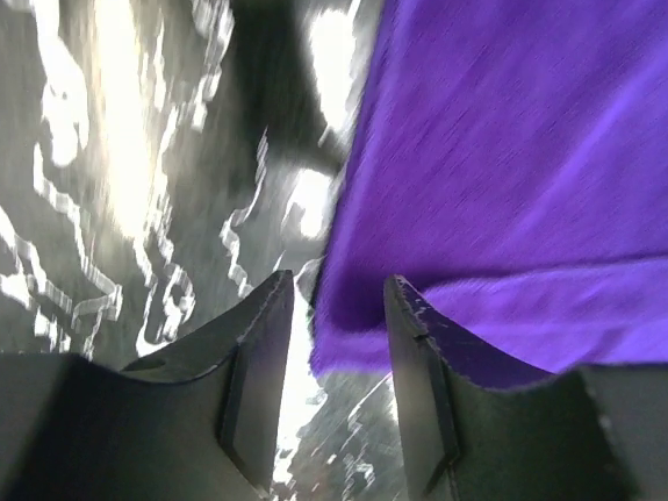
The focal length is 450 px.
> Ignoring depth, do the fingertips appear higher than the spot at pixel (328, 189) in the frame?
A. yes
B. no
B. no
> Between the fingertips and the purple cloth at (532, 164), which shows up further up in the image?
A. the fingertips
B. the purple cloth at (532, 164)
B. the purple cloth at (532, 164)
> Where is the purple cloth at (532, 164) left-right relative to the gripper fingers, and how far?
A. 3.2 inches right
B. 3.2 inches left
A. 3.2 inches right
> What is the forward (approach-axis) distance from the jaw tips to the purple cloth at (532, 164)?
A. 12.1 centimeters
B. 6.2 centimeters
B. 6.2 centimeters
